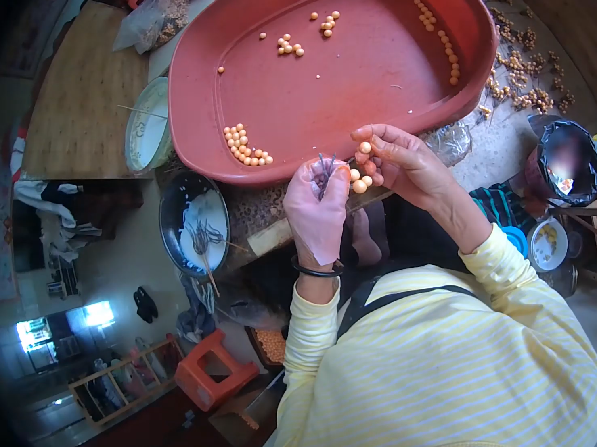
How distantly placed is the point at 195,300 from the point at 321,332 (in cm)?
88.0

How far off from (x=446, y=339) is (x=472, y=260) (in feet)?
0.440

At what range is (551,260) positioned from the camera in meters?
0.463

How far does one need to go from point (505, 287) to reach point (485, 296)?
0.058 metres

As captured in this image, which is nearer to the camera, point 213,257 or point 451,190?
point 451,190

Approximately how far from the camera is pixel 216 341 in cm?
106.2

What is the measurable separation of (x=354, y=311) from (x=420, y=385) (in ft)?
0.603

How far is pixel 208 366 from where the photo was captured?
122.4cm

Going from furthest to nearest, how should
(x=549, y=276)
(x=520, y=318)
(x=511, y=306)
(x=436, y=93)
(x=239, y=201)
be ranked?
(x=549, y=276)
(x=239, y=201)
(x=436, y=93)
(x=511, y=306)
(x=520, y=318)

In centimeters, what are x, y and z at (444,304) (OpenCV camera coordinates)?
(16.4, 9.5, 23.9)

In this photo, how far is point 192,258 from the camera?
48.6cm

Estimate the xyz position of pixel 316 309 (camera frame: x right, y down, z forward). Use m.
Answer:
(0.019, 0.104, 0.288)

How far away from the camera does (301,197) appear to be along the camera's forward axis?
0.852 ft

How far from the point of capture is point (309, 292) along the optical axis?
0.284 meters

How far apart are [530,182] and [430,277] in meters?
0.655

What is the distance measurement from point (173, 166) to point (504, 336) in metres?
0.603

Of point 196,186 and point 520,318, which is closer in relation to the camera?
point 520,318

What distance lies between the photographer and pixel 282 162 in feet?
1.207

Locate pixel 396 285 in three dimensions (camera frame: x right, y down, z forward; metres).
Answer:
(0.140, 0.090, 0.331)

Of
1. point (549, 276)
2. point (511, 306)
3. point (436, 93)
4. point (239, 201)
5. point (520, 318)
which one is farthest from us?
point (549, 276)

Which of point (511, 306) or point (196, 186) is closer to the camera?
point (511, 306)

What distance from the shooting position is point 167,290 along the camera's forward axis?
4.407 ft

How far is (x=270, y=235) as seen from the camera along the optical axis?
0.413 meters
